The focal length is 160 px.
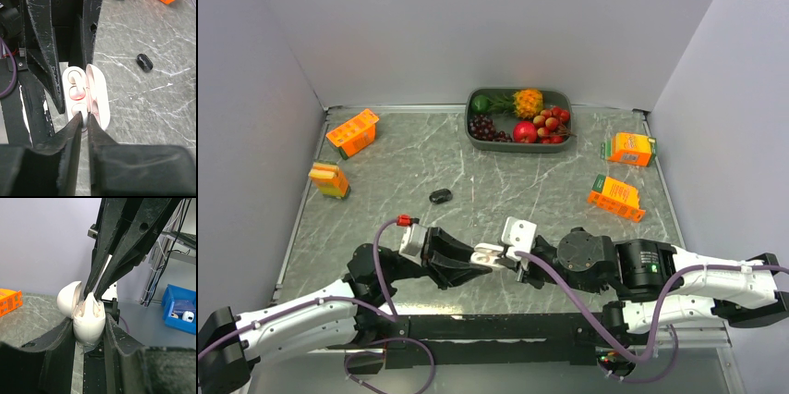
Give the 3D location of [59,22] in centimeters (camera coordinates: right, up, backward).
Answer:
(-4.1, 8.0, -16.8)

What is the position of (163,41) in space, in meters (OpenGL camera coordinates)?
(0.251, 0.216, -0.625)

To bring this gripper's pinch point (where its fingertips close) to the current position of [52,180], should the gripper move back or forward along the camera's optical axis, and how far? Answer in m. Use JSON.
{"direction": "back", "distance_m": 0.090}

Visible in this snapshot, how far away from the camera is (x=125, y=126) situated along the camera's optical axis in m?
0.491

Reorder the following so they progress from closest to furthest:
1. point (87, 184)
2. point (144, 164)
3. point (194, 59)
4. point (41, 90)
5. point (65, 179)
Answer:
point (144, 164) → point (65, 179) → point (87, 184) → point (41, 90) → point (194, 59)

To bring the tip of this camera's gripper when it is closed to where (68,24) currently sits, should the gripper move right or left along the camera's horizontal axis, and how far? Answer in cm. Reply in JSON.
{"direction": "left", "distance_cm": 1.9}

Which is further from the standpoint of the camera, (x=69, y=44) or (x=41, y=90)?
(x=41, y=90)

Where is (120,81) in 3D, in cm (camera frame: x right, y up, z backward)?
(7.2, 5.3, -52.9)

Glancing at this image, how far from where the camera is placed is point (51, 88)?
0.543 ft

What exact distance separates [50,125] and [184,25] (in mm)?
663

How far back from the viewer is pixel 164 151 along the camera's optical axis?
0.110 ft

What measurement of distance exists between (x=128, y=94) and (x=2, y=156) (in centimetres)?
50.5

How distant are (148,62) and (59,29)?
0.432 m

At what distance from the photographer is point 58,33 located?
6.94 inches

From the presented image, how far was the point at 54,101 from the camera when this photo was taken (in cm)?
16.4

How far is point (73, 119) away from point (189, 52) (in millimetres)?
667

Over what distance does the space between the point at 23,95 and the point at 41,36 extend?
0.343 meters

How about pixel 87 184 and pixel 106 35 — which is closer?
pixel 87 184

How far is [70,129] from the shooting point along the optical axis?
102 millimetres

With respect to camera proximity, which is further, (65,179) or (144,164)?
(65,179)

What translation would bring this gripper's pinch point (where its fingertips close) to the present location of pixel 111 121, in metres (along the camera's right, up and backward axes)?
(0.053, -0.052, -0.335)

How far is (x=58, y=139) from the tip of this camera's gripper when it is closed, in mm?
64

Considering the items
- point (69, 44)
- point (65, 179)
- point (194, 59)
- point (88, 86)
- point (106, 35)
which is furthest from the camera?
point (194, 59)

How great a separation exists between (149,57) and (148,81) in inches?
3.73

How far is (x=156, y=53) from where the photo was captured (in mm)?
599

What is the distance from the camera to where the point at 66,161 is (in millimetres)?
77

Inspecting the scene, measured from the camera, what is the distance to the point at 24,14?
0.144 meters
